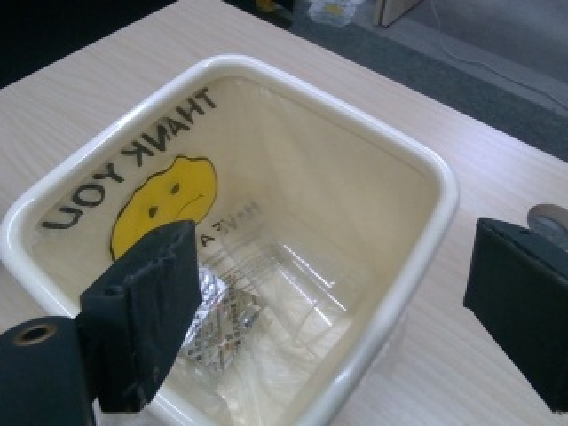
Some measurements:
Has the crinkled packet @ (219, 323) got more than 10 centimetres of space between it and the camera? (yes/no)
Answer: Yes
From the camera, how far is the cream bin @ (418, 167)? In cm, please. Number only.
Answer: 18.8
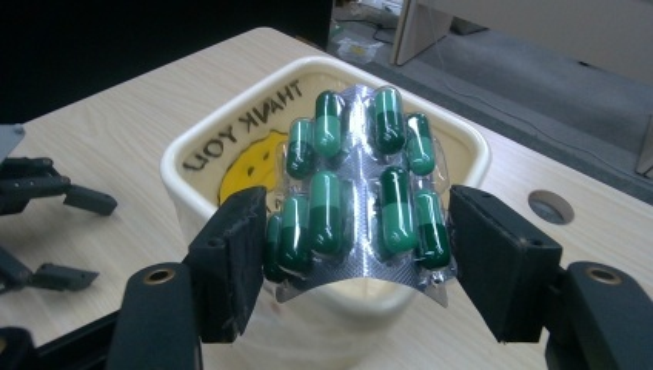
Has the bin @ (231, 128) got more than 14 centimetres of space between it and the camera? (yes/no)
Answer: Yes
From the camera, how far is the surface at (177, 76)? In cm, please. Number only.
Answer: 49.4
